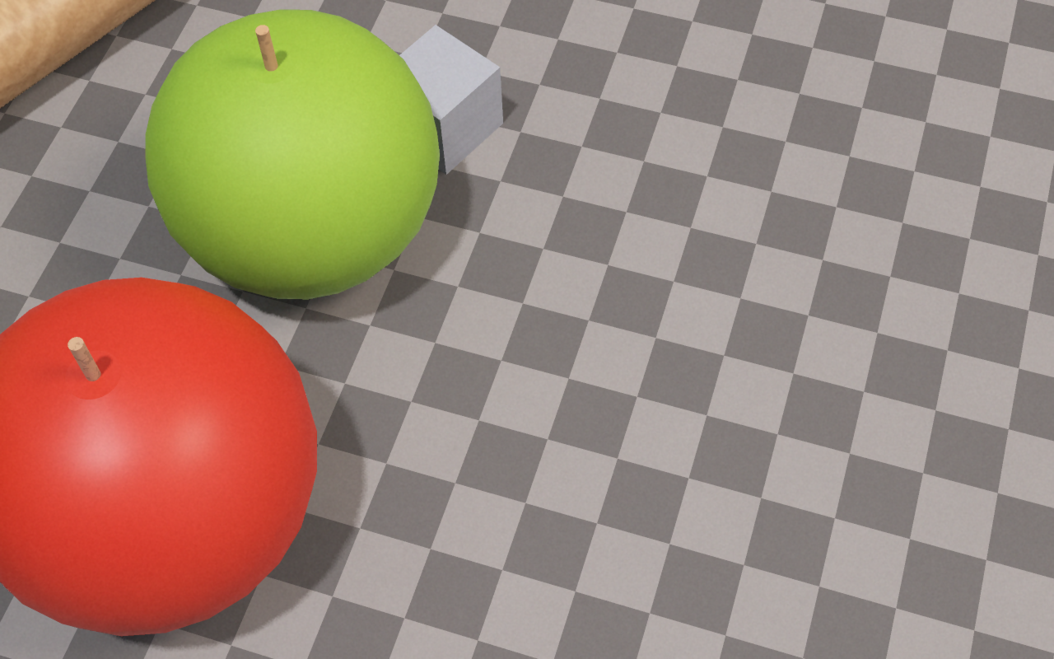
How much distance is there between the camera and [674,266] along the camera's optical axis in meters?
0.323

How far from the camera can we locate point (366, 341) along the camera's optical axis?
0.315m

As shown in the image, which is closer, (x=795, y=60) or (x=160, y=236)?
(x=160, y=236)

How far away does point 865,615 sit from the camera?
0.921 ft

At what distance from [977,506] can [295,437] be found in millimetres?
135

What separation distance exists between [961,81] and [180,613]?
216mm

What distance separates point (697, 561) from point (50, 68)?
0.189 m

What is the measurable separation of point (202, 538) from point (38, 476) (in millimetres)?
28

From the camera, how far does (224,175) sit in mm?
278

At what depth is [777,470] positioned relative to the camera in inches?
11.68

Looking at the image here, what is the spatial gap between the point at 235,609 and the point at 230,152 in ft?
0.288

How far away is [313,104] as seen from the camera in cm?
27.9

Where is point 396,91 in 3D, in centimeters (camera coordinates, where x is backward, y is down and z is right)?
(-29.0, -4.7, -2.6)

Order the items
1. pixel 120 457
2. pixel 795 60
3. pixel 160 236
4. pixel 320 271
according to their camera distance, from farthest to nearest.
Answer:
pixel 795 60 → pixel 160 236 → pixel 320 271 → pixel 120 457

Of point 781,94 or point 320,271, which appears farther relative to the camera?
point 781,94

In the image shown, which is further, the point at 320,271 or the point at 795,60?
the point at 795,60

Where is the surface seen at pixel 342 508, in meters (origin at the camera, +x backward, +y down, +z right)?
(-0.295, 0.036, -0.037)

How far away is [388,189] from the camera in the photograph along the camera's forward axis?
28.7 cm

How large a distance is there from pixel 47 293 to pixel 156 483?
0.331ft

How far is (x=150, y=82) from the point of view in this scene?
353 mm

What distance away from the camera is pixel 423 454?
30.0cm

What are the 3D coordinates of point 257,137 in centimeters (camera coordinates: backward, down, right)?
(-27.7, -3.6, -5.1)

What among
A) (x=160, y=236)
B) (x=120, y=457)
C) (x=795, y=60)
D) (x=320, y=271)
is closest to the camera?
(x=120, y=457)
